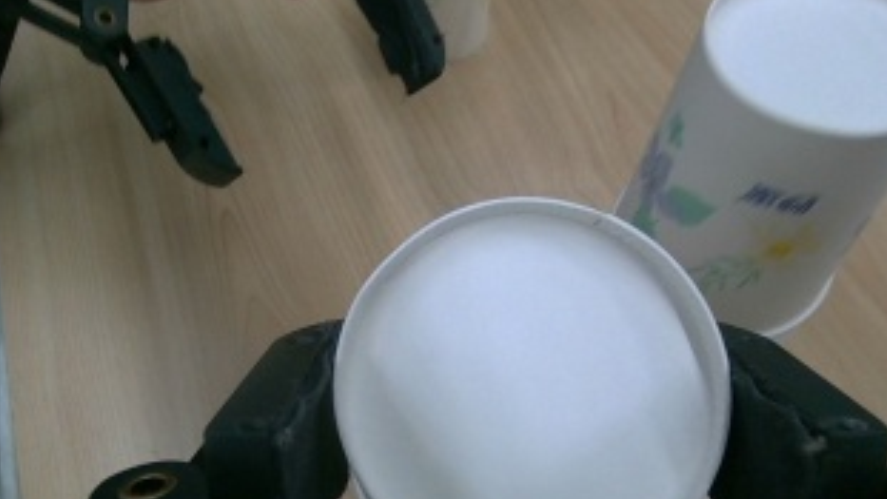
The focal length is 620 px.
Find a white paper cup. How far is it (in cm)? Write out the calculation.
Location: (531, 366)
Opposite edges: (335, 394), (728, 394)
Size in the image = 728 - 335 = 393 px
Real size ≈ 5.3 cm
Depth = focal length * real size / size in the image = 620 * 5.3 / 393 = 8.4 cm
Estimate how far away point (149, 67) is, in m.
0.167
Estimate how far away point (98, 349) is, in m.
0.314
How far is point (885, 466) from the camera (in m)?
0.069
